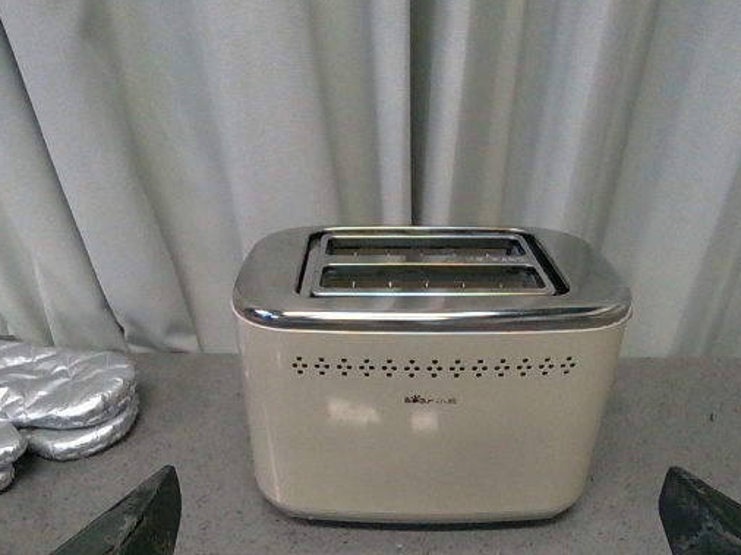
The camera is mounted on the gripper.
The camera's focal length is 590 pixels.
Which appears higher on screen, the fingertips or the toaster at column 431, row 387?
the toaster at column 431, row 387
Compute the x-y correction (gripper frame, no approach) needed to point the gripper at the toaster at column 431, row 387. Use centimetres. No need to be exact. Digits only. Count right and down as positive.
[3, 13]
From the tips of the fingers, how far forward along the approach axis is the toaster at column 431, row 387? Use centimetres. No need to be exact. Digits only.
22
